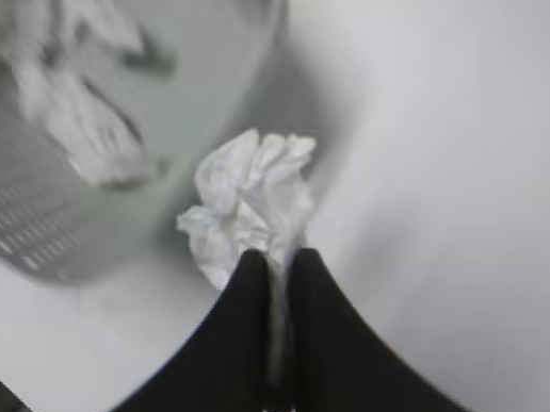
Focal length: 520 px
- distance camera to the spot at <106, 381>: 32.7 centimetres
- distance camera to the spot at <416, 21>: 27.1 centimetres
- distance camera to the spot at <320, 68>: 29.1 centimetres
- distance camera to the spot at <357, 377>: 7.3 centimetres
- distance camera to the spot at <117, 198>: 32.3 centimetres
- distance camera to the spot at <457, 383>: 26.0 centimetres
